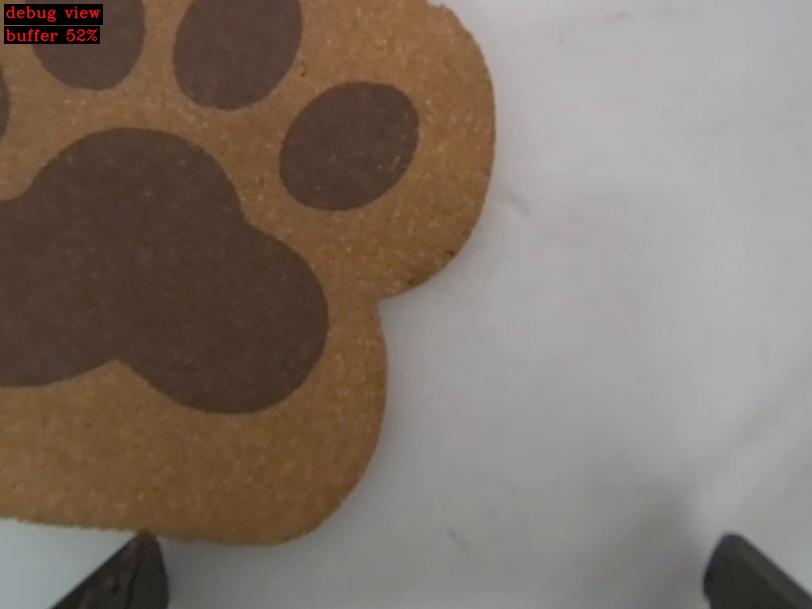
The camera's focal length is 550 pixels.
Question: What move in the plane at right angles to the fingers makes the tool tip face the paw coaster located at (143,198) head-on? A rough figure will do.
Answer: Just 0.05 metres left and 0.05 metres up.

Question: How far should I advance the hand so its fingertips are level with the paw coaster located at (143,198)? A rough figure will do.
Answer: Something like 0.03 metres.

